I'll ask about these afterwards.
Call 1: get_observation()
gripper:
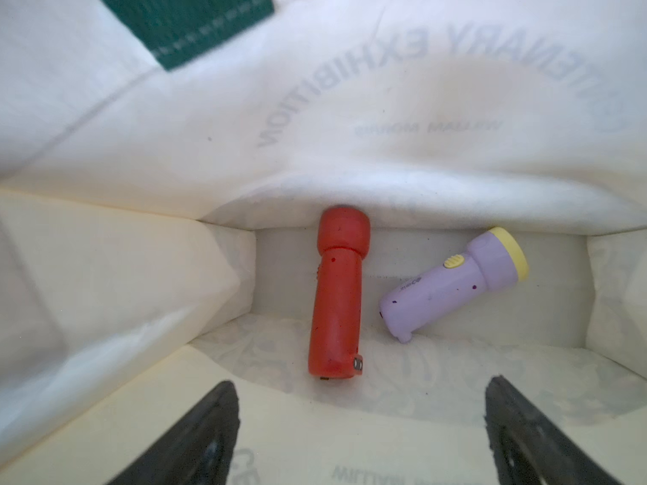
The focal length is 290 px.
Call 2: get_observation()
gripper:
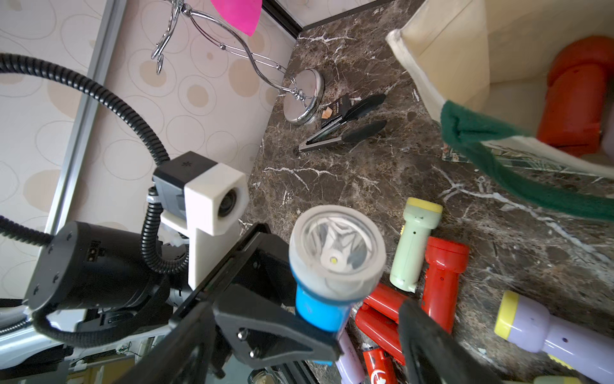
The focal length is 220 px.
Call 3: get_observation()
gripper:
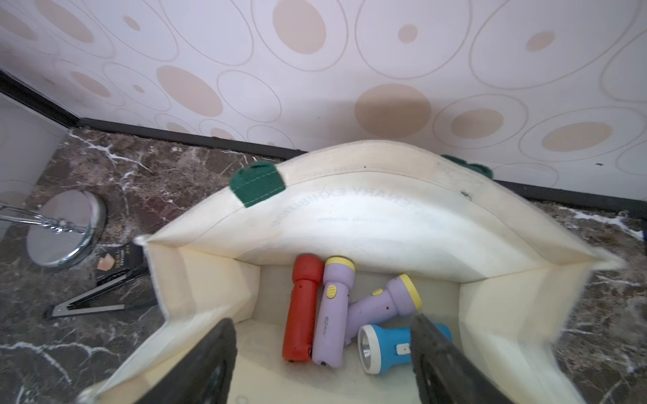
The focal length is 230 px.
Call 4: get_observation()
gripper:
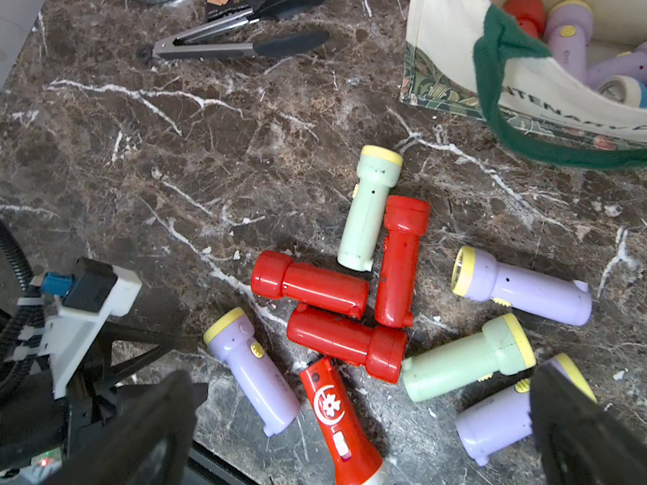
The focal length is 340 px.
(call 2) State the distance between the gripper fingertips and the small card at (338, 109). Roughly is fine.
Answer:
0.45 m
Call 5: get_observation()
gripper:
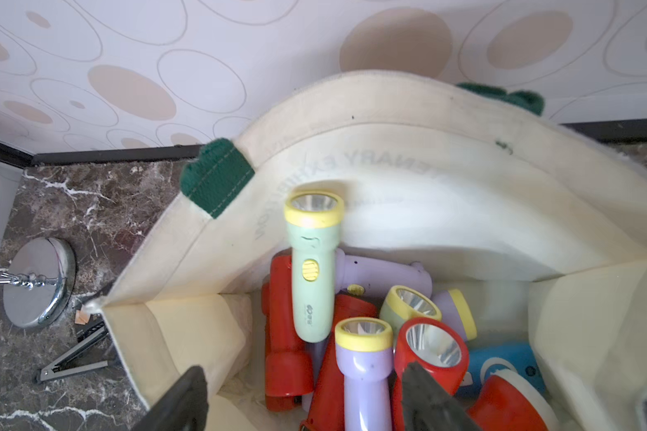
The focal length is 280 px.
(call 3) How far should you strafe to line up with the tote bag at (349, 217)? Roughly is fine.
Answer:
0.03 m to the right
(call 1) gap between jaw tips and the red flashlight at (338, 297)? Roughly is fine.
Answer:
0.12 m
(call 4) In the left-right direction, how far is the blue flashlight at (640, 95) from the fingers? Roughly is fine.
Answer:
0.24 m to the right
